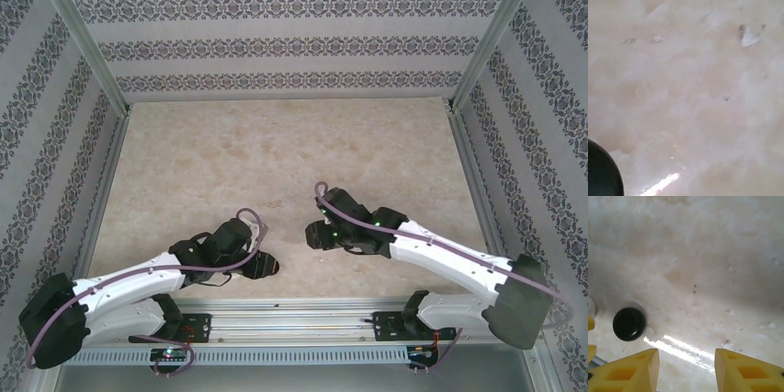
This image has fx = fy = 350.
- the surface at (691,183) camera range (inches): 7.2
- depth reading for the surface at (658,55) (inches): 7.1
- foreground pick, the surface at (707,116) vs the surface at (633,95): surface at (633,95)
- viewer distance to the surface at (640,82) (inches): 6.8
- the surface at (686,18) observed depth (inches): 7.6
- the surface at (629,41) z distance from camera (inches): 6.7
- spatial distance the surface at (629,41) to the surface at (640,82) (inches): 0.8
